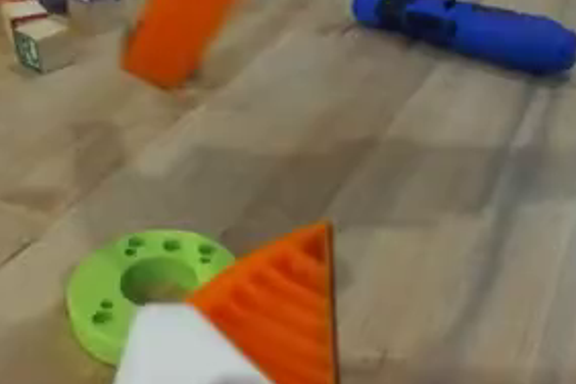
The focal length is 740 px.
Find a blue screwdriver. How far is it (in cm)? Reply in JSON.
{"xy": [519, 41], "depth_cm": 62.4}
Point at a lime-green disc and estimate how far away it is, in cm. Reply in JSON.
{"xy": [144, 270], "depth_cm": 39.0}
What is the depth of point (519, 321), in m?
0.401
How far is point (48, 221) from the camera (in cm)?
43.9
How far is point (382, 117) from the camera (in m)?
0.565
